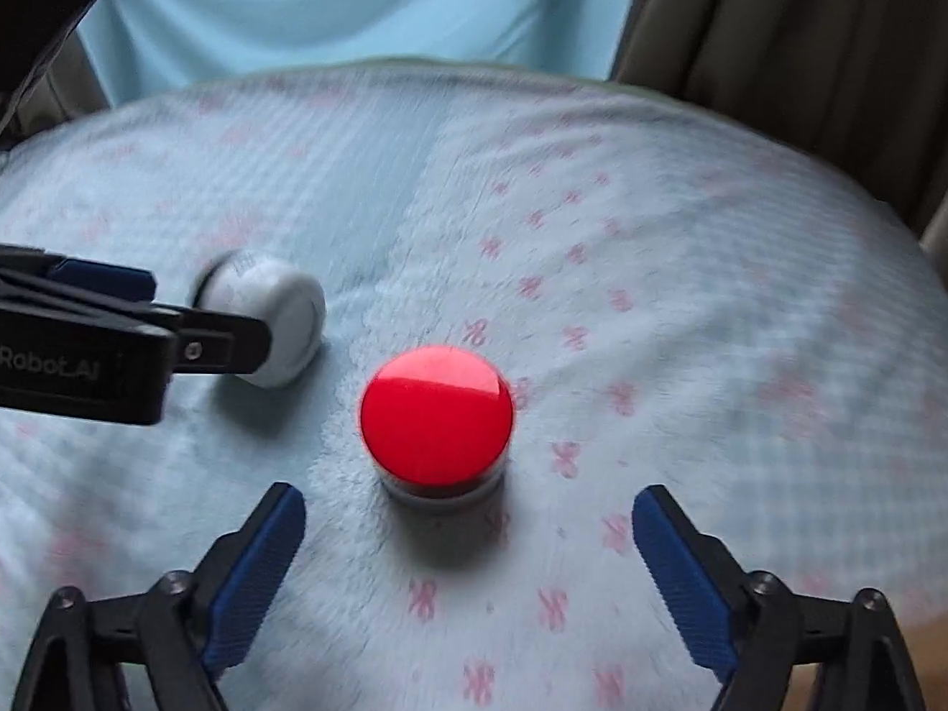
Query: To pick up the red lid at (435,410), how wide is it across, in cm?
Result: ~5.1 cm
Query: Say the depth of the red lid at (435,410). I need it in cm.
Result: ~14.8 cm
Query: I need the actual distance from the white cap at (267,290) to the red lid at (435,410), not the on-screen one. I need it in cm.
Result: ~8.4 cm
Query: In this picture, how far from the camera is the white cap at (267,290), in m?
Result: ~0.163 m
